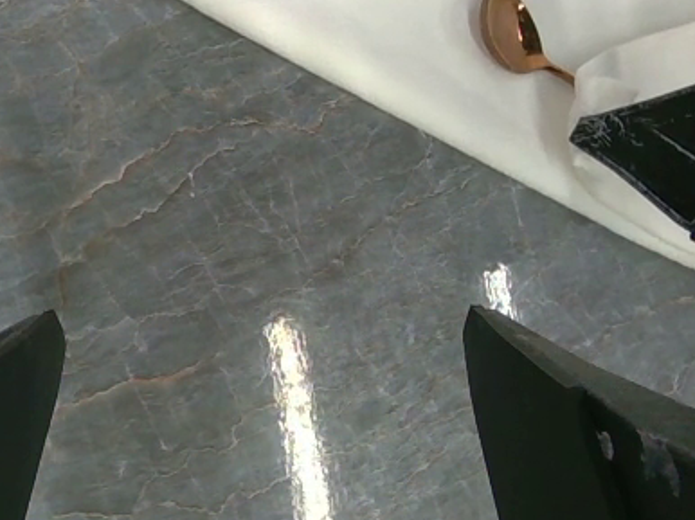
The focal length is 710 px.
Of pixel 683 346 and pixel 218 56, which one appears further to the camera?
pixel 683 346

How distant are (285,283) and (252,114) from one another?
0.085 metres

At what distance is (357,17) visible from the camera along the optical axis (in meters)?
0.370

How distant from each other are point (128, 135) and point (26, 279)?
81 millimetres

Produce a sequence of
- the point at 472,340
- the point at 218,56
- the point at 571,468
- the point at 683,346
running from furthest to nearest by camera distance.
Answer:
the point at 683,346, the point at 218,56, the point at 472,340, the point at 571,468

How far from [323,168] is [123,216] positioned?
0.103 metres

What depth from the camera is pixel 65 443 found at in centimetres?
30.4

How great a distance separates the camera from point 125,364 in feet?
1.035

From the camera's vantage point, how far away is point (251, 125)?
0.345 meters

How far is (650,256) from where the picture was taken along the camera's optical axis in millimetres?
432

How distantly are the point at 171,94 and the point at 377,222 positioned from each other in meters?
0.121

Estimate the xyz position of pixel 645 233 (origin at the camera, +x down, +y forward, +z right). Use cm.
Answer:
(-1.6, 42.2, 16.9)

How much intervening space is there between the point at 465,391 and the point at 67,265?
0.211 m

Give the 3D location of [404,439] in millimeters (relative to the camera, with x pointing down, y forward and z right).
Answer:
(91, 366, 28)

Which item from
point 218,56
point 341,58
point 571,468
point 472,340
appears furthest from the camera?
point 341,58

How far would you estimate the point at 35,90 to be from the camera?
30.7cm

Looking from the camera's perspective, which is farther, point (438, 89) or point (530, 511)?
point (438, 89)

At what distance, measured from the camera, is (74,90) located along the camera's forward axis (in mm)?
313

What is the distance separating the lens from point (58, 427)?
0.995ft

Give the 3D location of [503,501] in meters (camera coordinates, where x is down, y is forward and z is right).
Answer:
(0.043, 0.131, 0.027)

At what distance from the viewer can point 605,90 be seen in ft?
1.347

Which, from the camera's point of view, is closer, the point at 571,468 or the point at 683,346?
the point at 571,468

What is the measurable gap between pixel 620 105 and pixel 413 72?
12.4 centimetres
